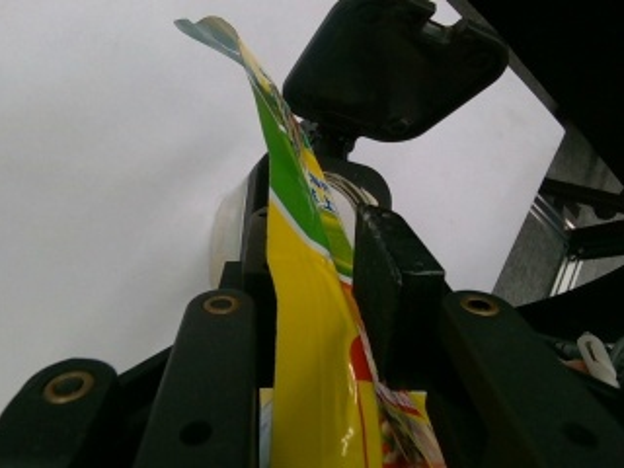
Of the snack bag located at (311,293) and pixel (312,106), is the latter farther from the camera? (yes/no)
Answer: Yes.
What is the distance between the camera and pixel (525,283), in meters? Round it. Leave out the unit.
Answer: 1.34
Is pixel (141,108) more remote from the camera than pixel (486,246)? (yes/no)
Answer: No.
